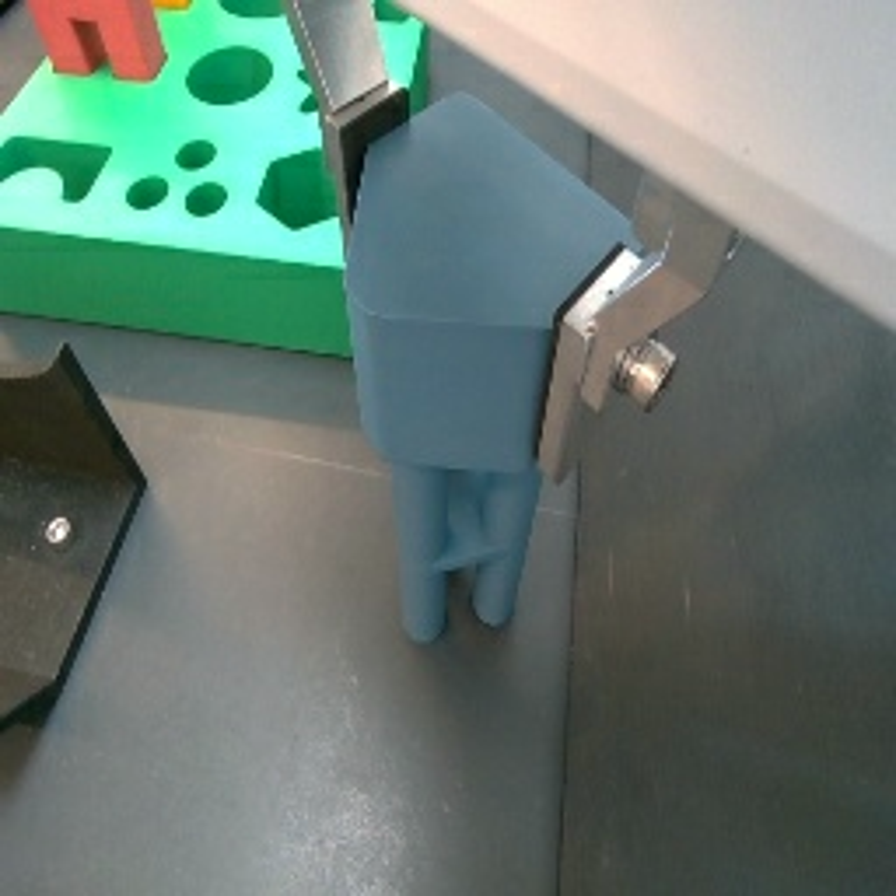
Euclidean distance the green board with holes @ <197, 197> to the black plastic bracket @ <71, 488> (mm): 127
